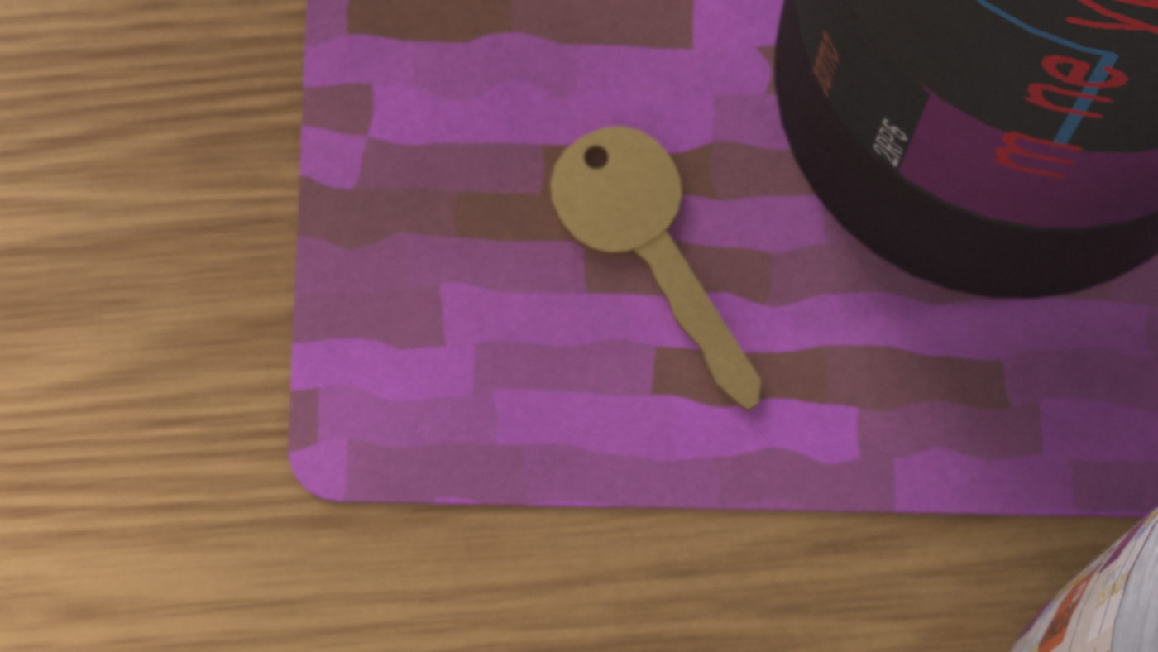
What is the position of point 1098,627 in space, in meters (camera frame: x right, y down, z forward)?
(0.063, 0.037, 0.354)

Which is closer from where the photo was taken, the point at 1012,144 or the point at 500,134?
the point at 1012,144

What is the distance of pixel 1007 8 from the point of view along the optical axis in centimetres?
34.5

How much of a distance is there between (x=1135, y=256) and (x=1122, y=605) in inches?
4.58

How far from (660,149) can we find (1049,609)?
9.7 cm

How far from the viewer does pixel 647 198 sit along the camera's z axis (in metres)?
0.459

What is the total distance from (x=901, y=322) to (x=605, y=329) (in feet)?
0.153

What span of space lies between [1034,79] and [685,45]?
0.376ft

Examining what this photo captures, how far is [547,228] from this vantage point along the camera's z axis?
0.461 meters

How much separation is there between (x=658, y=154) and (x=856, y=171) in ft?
0.129

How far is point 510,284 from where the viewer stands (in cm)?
45.9

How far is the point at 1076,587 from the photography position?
1.303ft

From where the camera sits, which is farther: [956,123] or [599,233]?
[599,233]

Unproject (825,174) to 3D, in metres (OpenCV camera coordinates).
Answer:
(0.038, -0.023, 0.450)

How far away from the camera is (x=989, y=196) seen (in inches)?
16.12

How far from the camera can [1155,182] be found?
1.311 ft

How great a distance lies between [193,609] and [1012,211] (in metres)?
0.139

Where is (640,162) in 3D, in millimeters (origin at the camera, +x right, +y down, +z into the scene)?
(10, -26, 460)

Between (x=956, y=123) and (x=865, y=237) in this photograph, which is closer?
(x=956, y=123)

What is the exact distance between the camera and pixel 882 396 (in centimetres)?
45.5

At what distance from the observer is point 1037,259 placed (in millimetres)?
436
